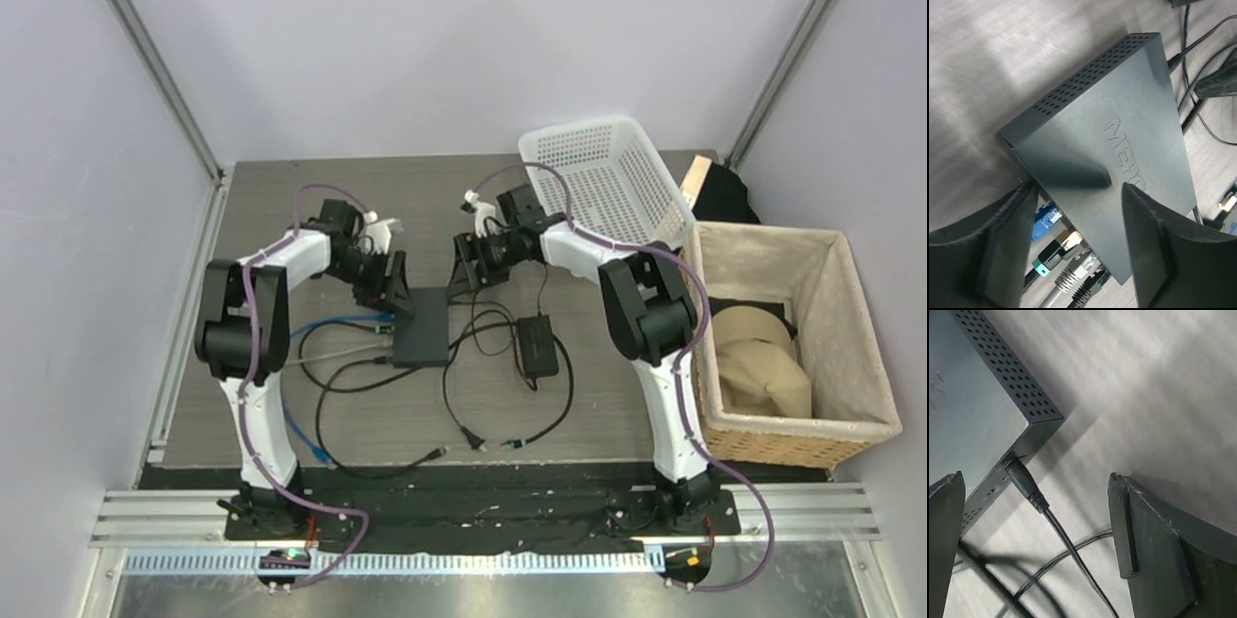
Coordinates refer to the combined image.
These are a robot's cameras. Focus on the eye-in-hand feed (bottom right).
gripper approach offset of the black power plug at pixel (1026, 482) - 0.8 centimeters
